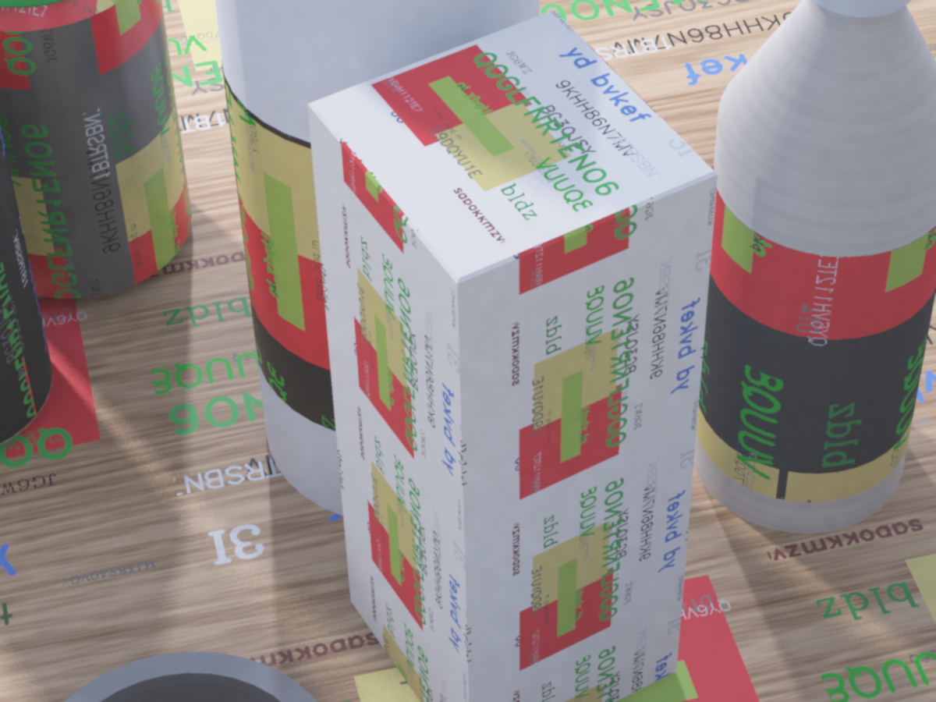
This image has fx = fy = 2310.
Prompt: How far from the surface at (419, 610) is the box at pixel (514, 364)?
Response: 120 mm

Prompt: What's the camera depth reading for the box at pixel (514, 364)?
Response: 543 mm

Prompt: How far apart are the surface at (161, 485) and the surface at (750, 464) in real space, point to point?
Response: 186 mm

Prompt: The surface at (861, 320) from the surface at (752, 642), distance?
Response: 106 mm

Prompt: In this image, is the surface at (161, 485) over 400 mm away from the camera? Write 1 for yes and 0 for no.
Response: 1

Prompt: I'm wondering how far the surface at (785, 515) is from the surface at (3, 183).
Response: 258 mm

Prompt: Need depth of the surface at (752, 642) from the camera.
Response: 687 mm

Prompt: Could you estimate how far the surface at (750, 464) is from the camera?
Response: 700 mm

